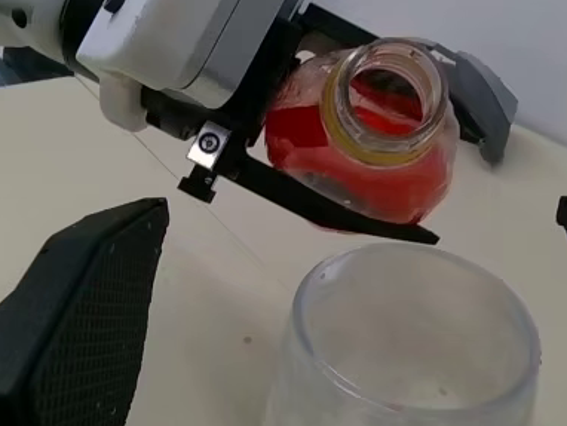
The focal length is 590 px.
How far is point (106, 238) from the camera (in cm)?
7.7
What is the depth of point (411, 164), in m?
0.154
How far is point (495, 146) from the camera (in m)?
0.578
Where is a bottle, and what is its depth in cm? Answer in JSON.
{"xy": [361, 126], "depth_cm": 14.6}
